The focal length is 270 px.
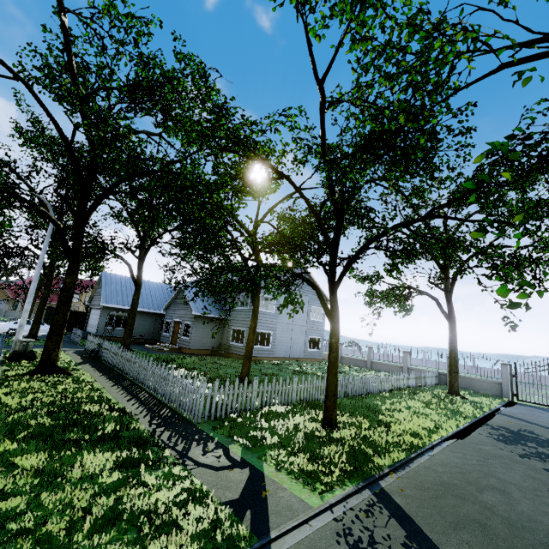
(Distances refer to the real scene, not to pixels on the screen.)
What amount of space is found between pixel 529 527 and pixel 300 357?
855 inches

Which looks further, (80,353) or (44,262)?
(44,262)

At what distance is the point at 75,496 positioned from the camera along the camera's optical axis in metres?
4.10

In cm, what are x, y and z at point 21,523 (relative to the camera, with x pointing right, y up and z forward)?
(-329, -325, 358)

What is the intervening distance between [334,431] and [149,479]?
4.99 metres

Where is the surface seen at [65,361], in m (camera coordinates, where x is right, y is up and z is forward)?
(-10.87, -4.53, 14.28)

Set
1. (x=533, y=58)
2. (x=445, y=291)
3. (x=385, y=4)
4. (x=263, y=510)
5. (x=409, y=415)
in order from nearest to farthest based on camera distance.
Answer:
(x=263, y=510), (x=533, y=58), (x=385, y=4), (x=409, y=415), (x=445, y=291)

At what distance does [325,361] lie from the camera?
94.2 feet

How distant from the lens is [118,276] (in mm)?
29141

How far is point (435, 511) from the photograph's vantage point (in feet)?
16.0

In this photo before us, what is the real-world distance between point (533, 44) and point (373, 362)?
2463cm

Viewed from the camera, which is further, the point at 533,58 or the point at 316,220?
the point at 316,220

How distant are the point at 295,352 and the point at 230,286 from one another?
1767cm

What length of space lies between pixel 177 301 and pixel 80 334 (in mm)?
7805

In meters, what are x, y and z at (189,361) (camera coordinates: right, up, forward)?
(-5.51, -5.62, 17.72)

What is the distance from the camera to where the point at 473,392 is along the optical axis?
1962cm

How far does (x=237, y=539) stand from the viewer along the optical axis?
3684mm

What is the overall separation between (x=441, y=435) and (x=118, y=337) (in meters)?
26.7

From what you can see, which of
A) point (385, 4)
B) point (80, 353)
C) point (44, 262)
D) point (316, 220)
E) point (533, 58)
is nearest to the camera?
point (533, 58)

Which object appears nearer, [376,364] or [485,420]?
[485,420]

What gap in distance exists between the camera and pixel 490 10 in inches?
229

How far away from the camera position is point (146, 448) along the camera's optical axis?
5855 mm

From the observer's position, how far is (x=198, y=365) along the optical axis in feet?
54.7
